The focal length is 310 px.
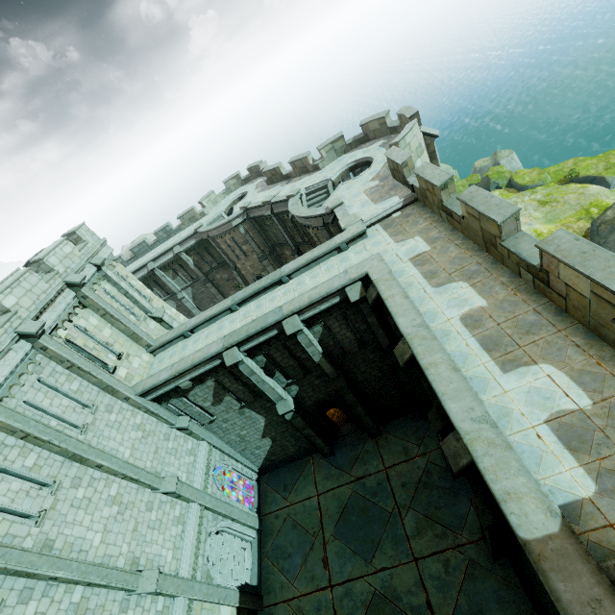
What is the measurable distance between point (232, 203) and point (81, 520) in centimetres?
3004

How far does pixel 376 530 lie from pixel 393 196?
16876 millimetres

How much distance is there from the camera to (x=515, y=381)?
7.42 m

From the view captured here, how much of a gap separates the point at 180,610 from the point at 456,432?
516 inches

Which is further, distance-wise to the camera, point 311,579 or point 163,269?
point 163,269

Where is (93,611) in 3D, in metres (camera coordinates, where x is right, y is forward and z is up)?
(-6.93, 9.97, -9.86)

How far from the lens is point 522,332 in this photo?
8148 millimetres

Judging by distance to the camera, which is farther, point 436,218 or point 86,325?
point 86,325

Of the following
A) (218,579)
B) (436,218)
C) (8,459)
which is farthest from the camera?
(218,579)

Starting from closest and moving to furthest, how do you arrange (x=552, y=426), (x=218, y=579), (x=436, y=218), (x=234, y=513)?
(x=552, y=426), (x=436, y=218), (x=218, y=579), (x=234, y=513)

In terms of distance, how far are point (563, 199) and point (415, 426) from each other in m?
20.2

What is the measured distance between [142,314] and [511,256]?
18959 mm

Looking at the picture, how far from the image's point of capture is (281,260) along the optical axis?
32.2 metres

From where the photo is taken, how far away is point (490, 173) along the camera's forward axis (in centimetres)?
2759

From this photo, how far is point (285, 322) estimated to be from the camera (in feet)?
43.8

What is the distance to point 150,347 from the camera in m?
17.6

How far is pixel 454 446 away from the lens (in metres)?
7.03

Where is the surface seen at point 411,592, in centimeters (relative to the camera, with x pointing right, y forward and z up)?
(443, 1307, -1211)

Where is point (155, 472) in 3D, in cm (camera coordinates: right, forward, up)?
(-705, 1423, -762)

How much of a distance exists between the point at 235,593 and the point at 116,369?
1199 centimetres

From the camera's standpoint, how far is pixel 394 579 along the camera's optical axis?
13.6m

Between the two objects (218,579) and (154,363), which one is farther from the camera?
(154,363)

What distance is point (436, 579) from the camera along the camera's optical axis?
12953mm
